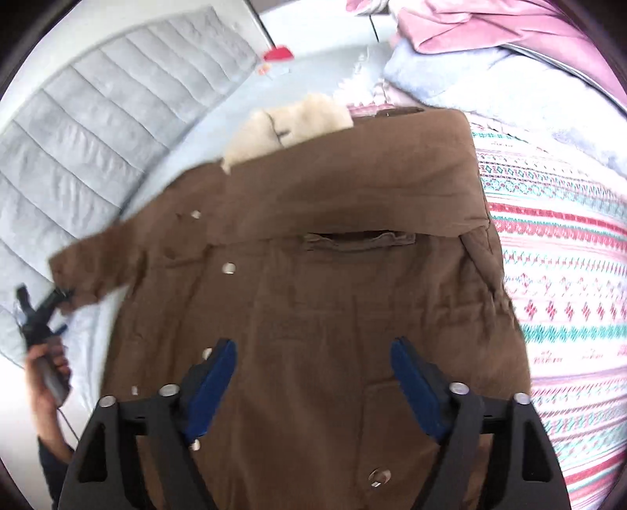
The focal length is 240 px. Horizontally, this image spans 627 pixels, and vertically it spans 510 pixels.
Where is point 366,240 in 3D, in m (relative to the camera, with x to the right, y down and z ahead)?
(0.052, -0.034, 0.243)

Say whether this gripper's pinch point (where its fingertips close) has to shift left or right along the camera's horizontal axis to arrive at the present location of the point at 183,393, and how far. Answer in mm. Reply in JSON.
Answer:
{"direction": "left", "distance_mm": 48}

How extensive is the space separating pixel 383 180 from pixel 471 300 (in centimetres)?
16.8

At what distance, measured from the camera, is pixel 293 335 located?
0.722 ft

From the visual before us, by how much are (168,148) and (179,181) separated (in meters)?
0.425

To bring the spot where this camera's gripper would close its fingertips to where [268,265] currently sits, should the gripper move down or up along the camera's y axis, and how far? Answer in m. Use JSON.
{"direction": "up", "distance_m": 0.047}

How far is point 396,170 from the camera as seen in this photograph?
10.26 inches

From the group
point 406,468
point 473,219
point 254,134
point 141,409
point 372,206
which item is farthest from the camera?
point 254,134

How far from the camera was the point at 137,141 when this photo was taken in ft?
1.745

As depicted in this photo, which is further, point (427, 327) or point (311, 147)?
point (311, 147)

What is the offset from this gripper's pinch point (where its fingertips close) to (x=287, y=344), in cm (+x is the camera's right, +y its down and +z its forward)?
(-2.7, 2.9, 8.8)

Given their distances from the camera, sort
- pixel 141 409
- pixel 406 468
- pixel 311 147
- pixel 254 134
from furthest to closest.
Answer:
pixel 254 134 > pixel 311 147 > pixel 406 468 > pixel 141 409

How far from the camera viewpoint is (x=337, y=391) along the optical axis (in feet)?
0.601

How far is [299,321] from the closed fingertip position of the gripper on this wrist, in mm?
97

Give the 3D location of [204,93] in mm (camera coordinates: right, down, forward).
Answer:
(-485, -784, 746)

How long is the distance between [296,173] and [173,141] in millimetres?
674

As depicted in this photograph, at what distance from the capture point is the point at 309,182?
0.309 m

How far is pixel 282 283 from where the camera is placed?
252 mm

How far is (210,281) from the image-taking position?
0.293 meters

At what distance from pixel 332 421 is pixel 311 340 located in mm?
75

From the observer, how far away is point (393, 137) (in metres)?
0.283

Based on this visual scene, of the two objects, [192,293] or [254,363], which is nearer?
[254,363]

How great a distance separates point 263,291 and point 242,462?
18.0cm

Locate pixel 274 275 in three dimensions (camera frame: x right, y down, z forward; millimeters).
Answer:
(-45, 2, 260)

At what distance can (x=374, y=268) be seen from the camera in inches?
8.80

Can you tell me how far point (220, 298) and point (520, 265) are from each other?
350mm

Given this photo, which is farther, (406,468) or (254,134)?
(254,134)
